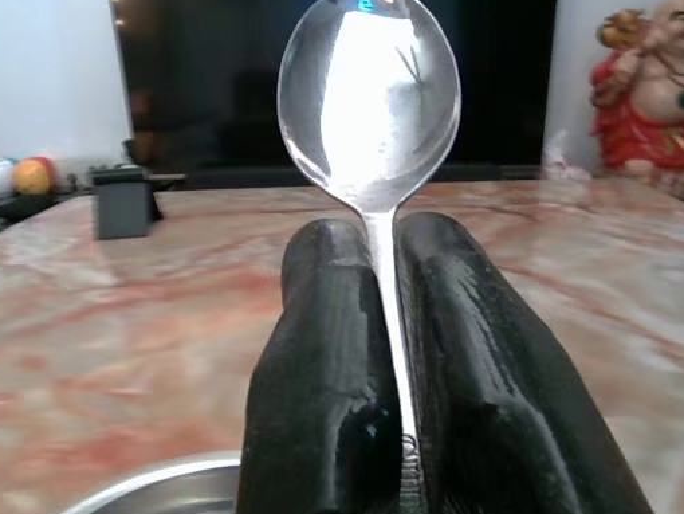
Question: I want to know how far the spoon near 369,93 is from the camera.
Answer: About 0.12 m.

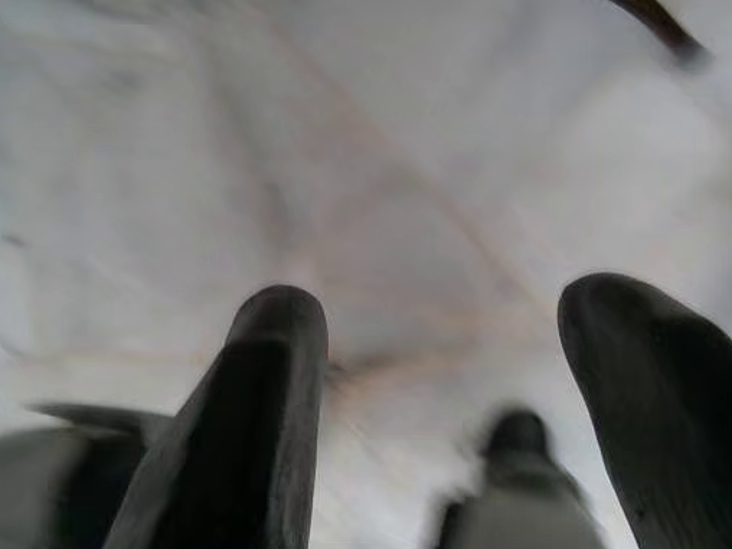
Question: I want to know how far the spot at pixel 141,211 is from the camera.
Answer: About 0.77 m.

